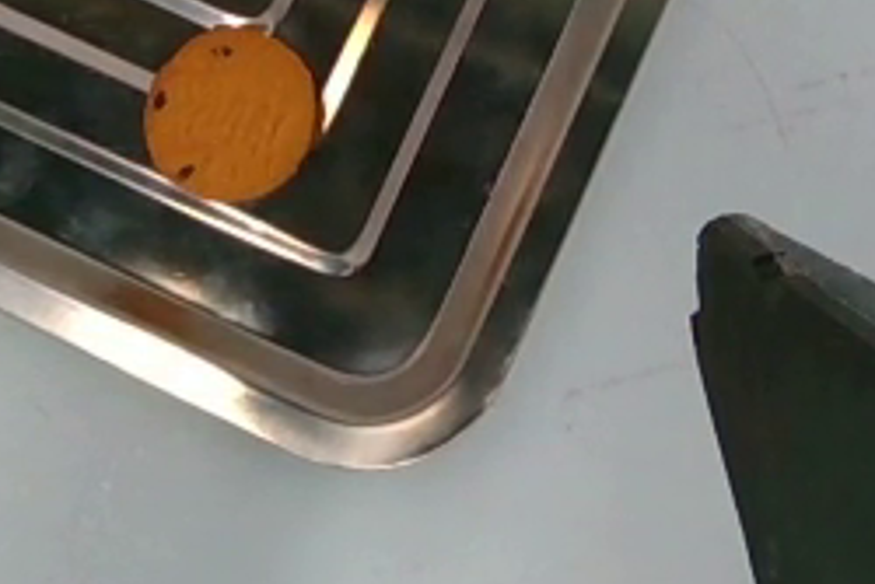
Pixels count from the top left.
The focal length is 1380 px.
In a per-half count of items, which half's total, right or left, does the orange cookie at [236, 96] add to? Answer in JSON. Answer: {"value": "left"}
Compared with the spot now at the image centre, does the orange cookie slip out of the picture later or earlier when the camera turns left? Answer in JSON. Answer: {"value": "later"}
